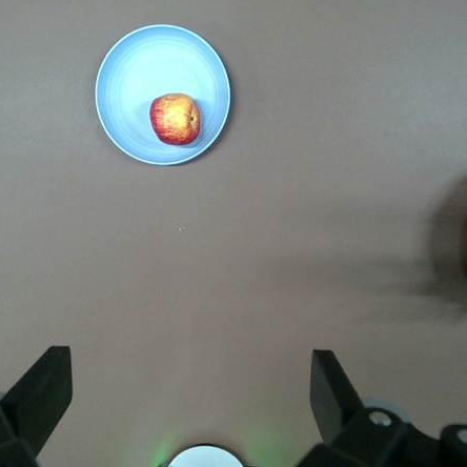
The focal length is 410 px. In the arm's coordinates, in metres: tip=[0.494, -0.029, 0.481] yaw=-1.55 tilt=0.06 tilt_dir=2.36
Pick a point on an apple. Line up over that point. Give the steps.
Apple: pixel (174, 112)
Spot straight below the gripper: (224, 218)
Gap right in the image ≈ -0.064 m
Gap up in the image ≈ 0.156 m
Image right, in the arm's axes = (cos(yaw), sin(yaw)) = (cos(-1.55), sin(-1.55)) = (0.021, -1.000)
Image up, in the arm's axes = (-sin(yaw), cos(yaw)) = (1.000, 0.021)
Move = gap right × image right + gap up × image up = -0.064 × (0.021, -1.000) + 0.156 × (1.000, 0.021) = (0.155, 0.067) m
New position = tip + move = (0.494, -0.029) + (0.155, 0.067) = (0.649, 0.038) m
Length of the move = √(0.155² + 0.067²) = 0.169 m
Lined up already (within 0.02 m)? 0.169 ≥ 0.02, so no
